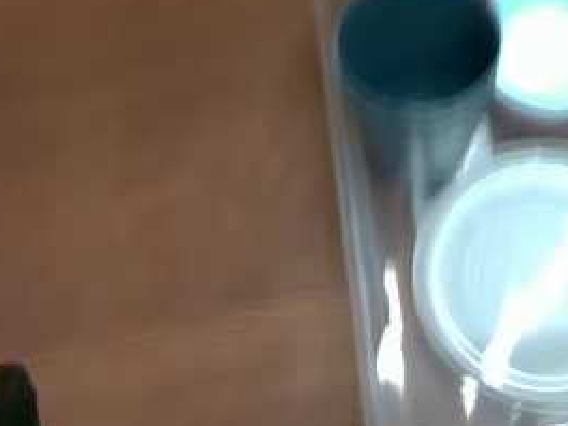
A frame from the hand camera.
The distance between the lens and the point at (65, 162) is 63.0 centimetres.
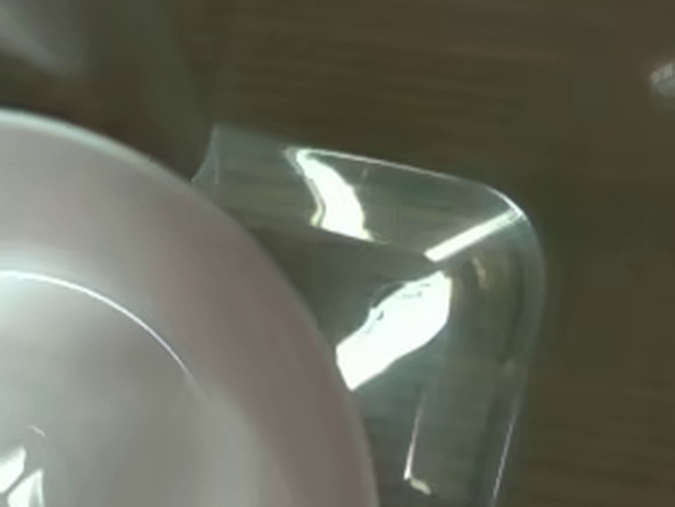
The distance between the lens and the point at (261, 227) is 17.5 centimetres.
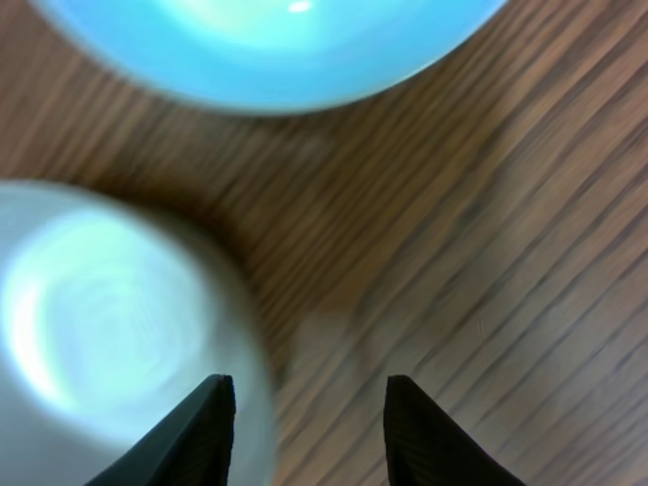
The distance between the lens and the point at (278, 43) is 13.0 centimetres.
